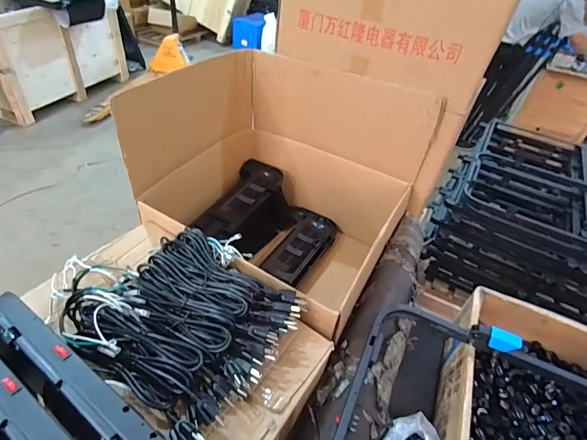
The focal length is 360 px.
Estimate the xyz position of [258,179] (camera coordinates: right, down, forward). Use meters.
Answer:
(-0.125, -0.139, 1.239)

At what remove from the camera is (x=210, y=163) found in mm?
1150

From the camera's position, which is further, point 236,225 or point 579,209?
point 579,209

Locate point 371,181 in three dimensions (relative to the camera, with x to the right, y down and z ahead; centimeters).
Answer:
(23.5, -12.1, 113.8)

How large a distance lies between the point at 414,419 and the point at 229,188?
34.22 inches

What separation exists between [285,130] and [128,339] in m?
0.82

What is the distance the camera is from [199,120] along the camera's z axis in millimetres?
1050

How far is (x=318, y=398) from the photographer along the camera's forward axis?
67.8 centimetres

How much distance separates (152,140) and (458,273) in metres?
1.71

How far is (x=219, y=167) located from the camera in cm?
119.2

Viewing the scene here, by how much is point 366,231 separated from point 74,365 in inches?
36.83

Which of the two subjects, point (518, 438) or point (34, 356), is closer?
point (34, 356)

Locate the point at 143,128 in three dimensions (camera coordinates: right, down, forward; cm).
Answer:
(-36.2, -22.0, 84.6)

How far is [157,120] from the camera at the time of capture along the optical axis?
2.922ft

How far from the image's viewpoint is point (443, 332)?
0.80m

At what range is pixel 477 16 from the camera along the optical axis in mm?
800

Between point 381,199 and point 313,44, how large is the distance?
19.20 inches

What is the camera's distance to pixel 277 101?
114.9 centimetres

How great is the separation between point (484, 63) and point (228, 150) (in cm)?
74.8

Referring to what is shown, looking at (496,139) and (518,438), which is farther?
(496,139)

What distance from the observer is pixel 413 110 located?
3.152 ft

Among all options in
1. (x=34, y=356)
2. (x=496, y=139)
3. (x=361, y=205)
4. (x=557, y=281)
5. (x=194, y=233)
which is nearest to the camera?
(x=34, y=356)

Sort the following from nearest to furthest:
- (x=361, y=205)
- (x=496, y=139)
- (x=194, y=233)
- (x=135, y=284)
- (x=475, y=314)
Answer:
(x=135, y=284) → (x=194, y=233) → (x=475, y=314) → (x=361, y=205) → (x=496, y=139)
